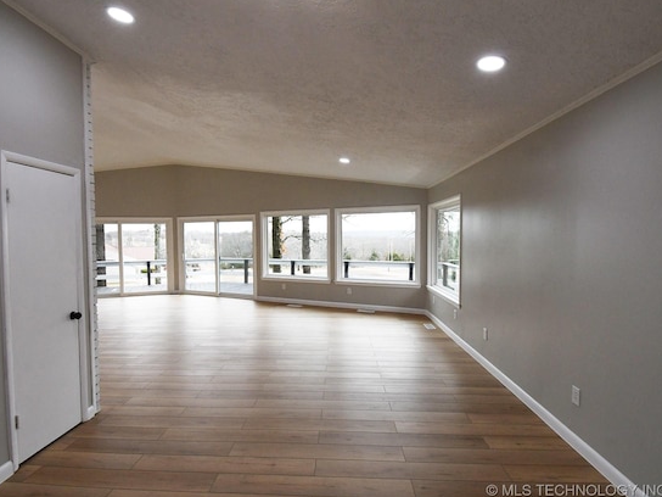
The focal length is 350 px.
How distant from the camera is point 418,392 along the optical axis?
10.7 feet

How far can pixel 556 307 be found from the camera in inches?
105

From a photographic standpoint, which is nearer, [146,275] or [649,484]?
[649,484]

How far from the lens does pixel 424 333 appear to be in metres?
5.30

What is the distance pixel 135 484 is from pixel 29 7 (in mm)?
2959

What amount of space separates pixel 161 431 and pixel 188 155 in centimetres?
584

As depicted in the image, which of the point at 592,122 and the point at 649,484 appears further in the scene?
the point at 592,122

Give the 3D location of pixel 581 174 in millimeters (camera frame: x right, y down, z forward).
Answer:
(1677, -497, 2398)

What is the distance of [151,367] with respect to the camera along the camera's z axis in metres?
3.83

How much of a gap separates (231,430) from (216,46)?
8.89ft

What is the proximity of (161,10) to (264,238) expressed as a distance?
629 cm

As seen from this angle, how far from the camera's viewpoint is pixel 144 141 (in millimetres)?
5944

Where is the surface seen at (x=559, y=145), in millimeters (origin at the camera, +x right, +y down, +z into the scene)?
(1682, -762, 2628)

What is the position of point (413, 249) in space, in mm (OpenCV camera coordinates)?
(1588, 9, 6828)

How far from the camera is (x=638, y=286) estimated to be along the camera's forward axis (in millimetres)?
1952

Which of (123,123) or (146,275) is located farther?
(146,275)

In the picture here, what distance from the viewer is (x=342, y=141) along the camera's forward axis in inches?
165

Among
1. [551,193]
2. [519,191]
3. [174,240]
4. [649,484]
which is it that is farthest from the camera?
[174,240]

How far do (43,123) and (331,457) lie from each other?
2.93 metres

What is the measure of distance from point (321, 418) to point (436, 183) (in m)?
4.54

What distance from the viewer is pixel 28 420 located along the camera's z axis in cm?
217

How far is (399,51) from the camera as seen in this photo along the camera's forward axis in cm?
203

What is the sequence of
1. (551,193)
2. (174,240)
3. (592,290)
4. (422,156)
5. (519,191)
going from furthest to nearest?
(174,240)
(422,156)
(519,191)
(551,193)
(592,290)
